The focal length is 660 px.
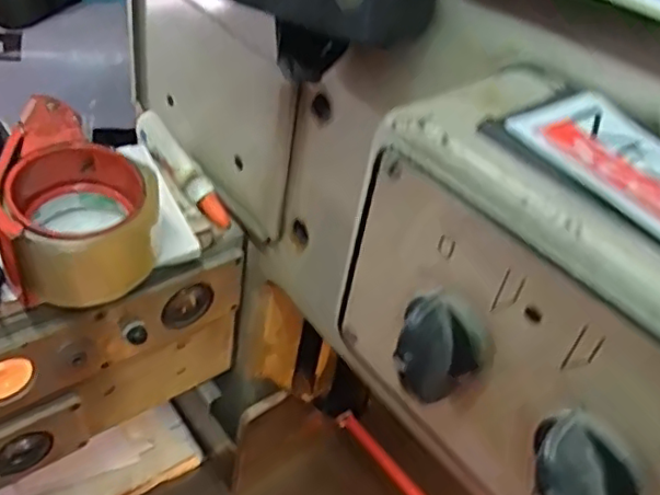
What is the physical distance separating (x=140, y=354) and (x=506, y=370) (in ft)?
1.131

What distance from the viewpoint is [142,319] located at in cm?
46.3

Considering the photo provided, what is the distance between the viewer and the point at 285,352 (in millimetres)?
597

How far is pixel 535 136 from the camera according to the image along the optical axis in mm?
215

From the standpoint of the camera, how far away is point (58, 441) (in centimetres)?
50.0

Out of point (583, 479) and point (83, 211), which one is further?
point (83, 211)

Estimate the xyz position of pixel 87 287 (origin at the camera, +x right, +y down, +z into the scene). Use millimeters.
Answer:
(-145, 24, 383)

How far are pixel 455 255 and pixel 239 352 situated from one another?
15.06 inches

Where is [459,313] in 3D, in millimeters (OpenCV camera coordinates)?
(44, 23, 229)

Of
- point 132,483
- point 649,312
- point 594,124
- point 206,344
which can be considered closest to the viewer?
point 649,312

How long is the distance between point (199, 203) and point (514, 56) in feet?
0.927

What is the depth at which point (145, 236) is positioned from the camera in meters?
0.383

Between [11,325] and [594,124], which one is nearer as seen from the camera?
[594,124]

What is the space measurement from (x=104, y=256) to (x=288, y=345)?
25.1 centimetres

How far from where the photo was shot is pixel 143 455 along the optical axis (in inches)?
24.15

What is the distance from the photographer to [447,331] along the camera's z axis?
0.229m

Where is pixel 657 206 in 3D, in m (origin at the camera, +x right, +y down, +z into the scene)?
(0.093, -0.012, 0.197)

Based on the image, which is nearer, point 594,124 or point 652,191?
point 652,191

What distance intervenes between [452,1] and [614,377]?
17.5 centimetres

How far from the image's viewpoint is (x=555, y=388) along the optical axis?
21.1cm

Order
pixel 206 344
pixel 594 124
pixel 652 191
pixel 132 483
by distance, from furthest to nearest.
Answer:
pixel 132 483, pixel 206 344, pixel 594 124, pixel 652 191

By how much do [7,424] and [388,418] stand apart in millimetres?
408

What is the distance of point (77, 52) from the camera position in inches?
38.14
